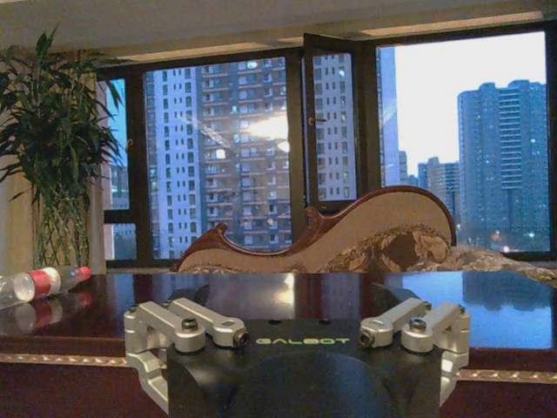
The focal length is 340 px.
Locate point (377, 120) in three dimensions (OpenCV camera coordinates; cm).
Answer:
(77.6, -69.3, 263.6)

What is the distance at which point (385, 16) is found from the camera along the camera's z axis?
2.396 m

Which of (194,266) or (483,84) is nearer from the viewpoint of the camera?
(194,266)

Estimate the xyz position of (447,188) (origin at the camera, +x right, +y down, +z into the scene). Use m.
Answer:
(1.312, -0.167, 2.614)

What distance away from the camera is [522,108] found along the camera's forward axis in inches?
99.93

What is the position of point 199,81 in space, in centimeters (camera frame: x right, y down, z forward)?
(-63.8, -106.9, 282.2)

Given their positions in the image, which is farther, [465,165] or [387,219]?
[465,165]

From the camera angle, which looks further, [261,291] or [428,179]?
[428,179]

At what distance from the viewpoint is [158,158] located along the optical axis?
288.3cm

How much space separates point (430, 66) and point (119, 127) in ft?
8.381

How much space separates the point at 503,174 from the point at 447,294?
2.450 meters

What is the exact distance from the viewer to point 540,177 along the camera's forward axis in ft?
8.331

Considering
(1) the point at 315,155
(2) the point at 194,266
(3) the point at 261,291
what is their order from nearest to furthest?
(3) the point at 261,291, (2) the point at 194,266, (1) the point at 315,155

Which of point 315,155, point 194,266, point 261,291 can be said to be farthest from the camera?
point 315,155

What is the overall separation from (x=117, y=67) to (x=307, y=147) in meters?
1.744

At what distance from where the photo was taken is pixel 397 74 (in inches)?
103.38

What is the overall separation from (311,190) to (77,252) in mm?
1605

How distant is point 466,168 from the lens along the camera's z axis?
2595 millimetres

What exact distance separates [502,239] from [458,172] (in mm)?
603

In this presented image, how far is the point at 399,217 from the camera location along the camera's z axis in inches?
73.57

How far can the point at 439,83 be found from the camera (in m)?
2.597

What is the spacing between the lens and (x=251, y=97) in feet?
9.144

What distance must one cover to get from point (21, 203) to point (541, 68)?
3.955 metres
